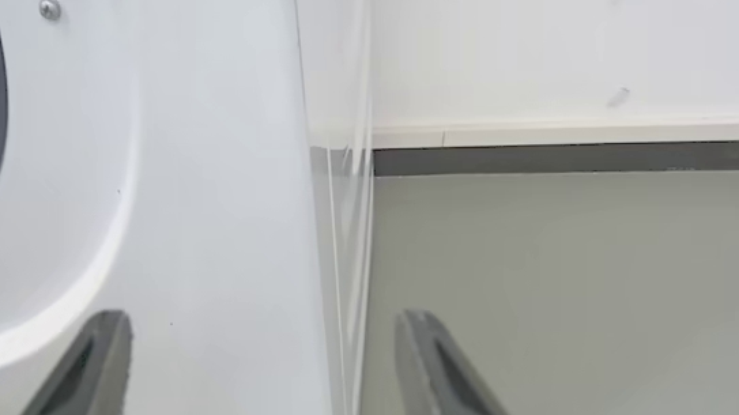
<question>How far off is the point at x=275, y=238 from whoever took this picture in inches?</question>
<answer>Approximately 12.1 inches.</answer>
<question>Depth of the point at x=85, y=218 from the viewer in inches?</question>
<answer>The point at x=85, y=218 sits about 12.9 inches away.</answer>
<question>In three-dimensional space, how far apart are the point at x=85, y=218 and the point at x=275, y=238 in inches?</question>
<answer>Around 4.1 inches.</answer>
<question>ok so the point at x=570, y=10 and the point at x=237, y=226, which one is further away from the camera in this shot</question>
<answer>The more distant is the point at x=570, y=10.</answer>
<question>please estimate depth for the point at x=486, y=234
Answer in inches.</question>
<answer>Somewhere near 34.9 inches.</answer>
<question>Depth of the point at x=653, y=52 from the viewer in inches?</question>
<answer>34.7 inches from the camera.</answer>
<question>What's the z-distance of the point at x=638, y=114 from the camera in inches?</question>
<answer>The depth is 36.5 inches.</answer>
